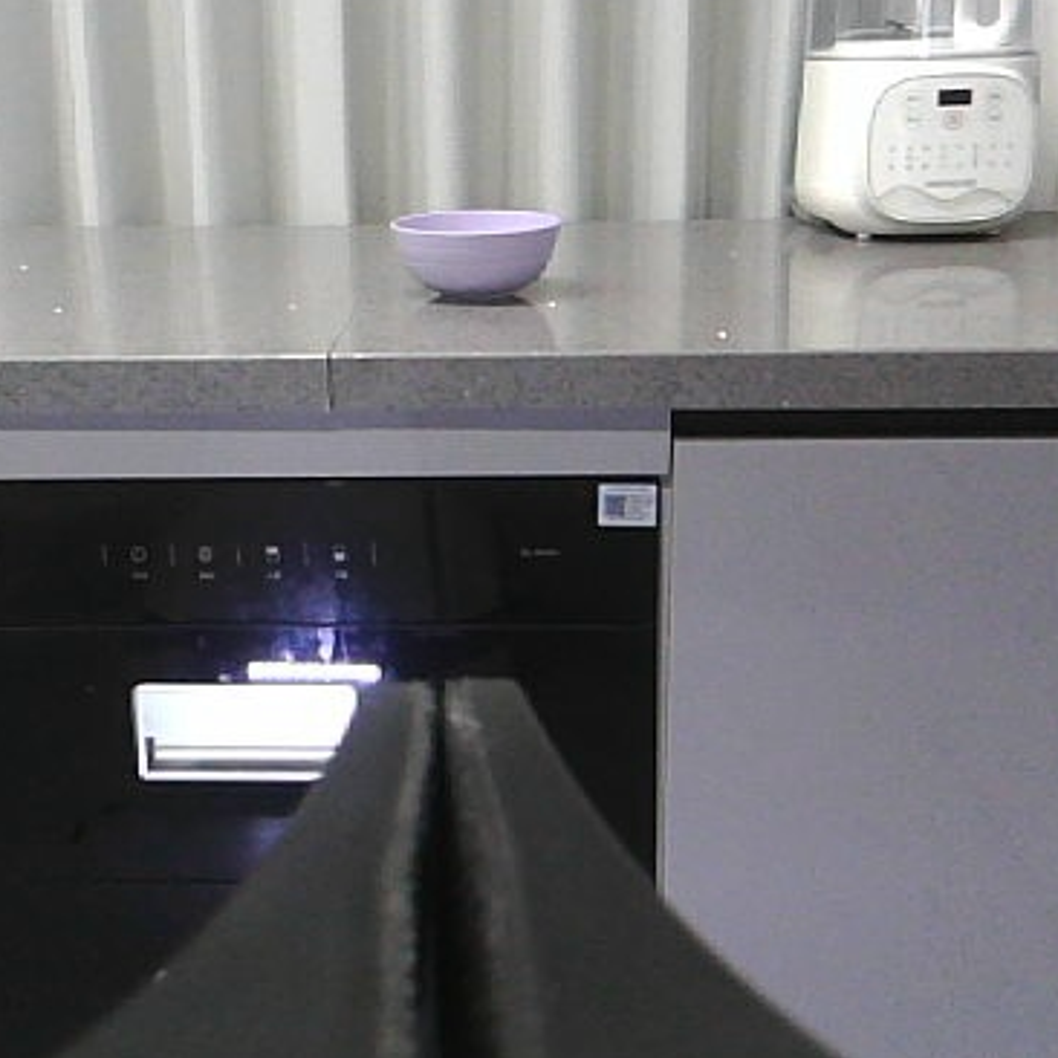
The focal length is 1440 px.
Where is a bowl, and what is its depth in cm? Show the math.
Pixel: (475, 255)
Opposite edges: (403, 254), (550, 254)
Size in pixels = 550 - 403 = 147 px
Actual size ~ 11.1 cm
Distance from the camera = focal length * actual size / size in pixels = 1440 * 11.1 / 147 = 108.7 cm
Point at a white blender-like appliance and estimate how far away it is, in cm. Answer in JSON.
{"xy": [917, 111], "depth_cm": 127.2}
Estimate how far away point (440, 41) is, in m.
1.48
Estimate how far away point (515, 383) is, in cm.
92.9
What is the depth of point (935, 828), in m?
1.01
